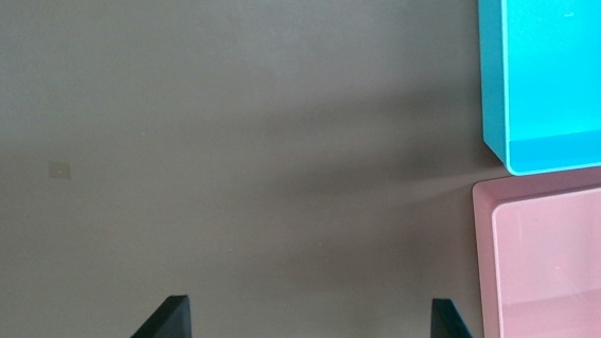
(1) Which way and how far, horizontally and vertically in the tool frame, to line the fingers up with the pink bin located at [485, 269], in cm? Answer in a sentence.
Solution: Shift 20.6 centimeters to the right and 13.0 centimeters down.
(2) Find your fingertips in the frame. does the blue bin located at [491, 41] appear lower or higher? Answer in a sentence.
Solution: In the frame, the blue bin located at [491, 41] appears higher than the fingertips.
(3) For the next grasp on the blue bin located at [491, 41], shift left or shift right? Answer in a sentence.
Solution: I'd say right.
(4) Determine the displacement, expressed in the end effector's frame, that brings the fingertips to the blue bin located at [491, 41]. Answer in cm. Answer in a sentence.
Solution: In the end effector's own frame, reaching the blue bin located at [491, 41] takes a move of 18.1 centimeters to the right, 15.6 centimeters up and 31.2 centimeters forward.
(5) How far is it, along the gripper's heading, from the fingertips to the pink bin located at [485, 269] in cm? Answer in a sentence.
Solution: It's 36.5 centimeters.
